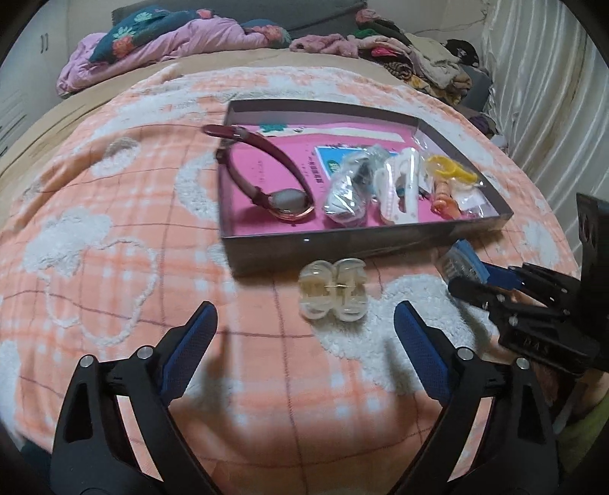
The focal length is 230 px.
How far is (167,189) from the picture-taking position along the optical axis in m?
0.187

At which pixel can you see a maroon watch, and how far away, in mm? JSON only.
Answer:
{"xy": [282, 190], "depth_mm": 185}

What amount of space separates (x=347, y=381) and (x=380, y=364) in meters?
0.024

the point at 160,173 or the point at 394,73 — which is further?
the point at 394,73

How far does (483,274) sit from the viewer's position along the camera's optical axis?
0.146 meters

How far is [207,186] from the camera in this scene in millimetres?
196

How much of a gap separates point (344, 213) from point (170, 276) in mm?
129

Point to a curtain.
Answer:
(552, 95)

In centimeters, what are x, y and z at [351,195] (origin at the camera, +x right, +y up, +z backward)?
(3.5, 3.5, -17.1)

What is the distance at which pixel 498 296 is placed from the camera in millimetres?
115

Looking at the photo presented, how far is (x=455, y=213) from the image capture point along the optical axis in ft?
0.686

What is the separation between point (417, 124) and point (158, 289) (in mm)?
412

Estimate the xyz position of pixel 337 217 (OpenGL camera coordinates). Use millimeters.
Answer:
(24, 18, -168)

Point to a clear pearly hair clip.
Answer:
(333, 289)

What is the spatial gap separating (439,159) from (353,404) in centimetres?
26.0

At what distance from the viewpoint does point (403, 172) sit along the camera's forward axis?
0.174 metres

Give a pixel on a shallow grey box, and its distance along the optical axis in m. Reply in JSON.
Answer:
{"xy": [335, 244], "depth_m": 0.141}

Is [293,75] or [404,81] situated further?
[404,81]

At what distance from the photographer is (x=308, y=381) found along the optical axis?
0.116m

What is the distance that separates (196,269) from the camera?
0.144 meters

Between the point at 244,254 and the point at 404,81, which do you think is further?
the point at 404,81
